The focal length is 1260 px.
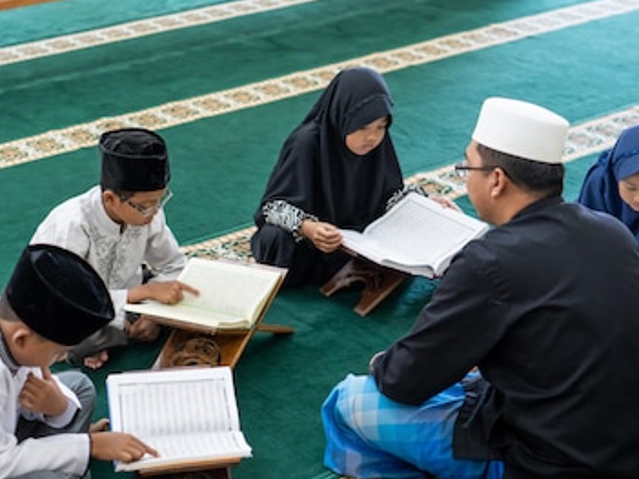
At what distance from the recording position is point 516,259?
2438 millimetres

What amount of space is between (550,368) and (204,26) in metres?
4.00

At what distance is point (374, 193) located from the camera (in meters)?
3.67

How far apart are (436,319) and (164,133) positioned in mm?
2511

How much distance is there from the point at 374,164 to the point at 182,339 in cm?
86

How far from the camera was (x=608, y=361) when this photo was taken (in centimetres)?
247

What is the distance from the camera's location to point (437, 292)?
2.52 metres

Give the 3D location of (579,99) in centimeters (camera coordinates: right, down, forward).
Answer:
(105, -57, 516)

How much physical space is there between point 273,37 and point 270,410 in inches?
126

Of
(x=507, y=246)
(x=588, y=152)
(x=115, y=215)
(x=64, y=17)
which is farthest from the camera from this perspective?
(x=64, y=17)

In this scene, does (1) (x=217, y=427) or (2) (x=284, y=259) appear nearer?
(1) (x=217, y=427)

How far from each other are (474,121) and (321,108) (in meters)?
1.48

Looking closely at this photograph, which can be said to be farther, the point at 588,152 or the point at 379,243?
the point at 588,152

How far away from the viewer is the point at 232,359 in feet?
10.2

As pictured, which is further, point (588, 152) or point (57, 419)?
point (588, 152)

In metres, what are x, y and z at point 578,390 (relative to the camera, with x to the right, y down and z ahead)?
(0.50, 0.29, 2.49)

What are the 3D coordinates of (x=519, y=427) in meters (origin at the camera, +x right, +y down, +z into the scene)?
(0.40, 0.38, 2.56)

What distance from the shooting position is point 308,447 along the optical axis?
9.56ft

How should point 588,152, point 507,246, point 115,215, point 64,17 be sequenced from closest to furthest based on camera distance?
point 507,246 → point 115,215 → point 588,152 → point 64,17

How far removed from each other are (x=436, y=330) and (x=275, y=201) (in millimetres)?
1161

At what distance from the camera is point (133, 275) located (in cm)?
326

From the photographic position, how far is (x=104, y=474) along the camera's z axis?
2801mm

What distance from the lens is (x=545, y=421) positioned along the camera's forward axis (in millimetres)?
2519
